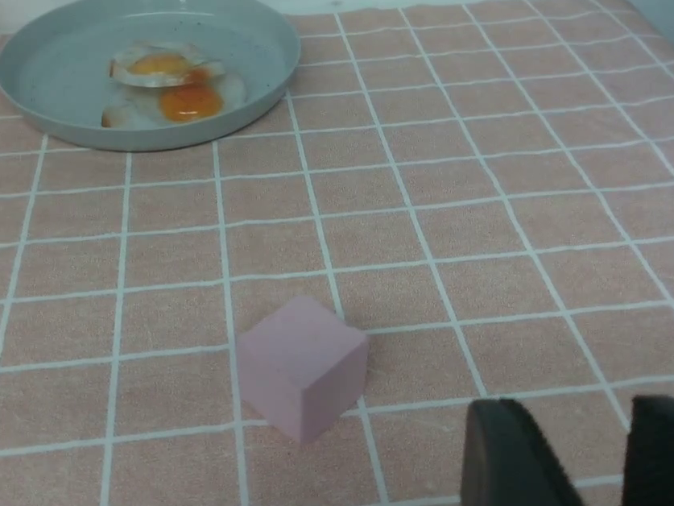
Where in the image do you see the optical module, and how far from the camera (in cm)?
I don't see any optical module in this image.

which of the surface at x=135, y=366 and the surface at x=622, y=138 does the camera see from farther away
The surface at x=622, y=138 sits farther back.

